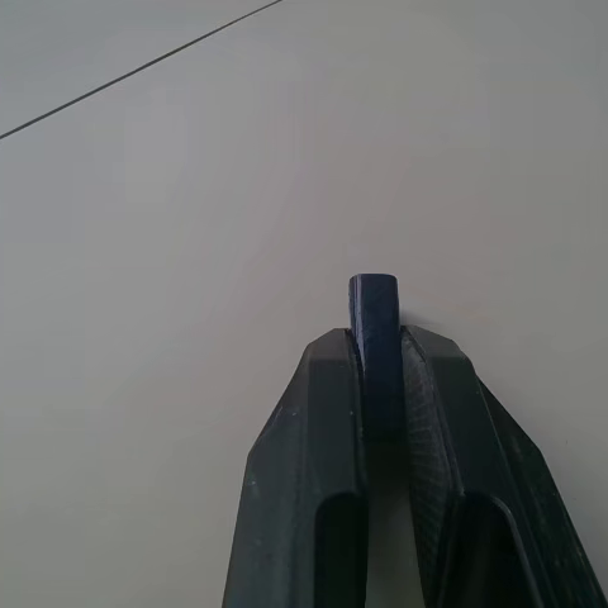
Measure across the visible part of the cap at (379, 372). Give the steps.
Real span ≈ 3.2 cm
Edges: (372, 274), (384, 440)
Span in the image = sqrt((384 - 372)^2 + (440 - 274)^2) = 166 px
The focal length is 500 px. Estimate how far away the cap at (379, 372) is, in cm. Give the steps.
Depth = focal length * real span / span in the image = 500 * 3.2 / 166 = 9.6 cm
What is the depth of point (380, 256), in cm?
11.7
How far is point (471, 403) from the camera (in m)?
0.070
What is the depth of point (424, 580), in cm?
7.0
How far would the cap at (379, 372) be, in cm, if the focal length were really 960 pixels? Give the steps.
Depth = focal length * real span / span in the image = 960 * 3.2 / 166 = 18.5 cm
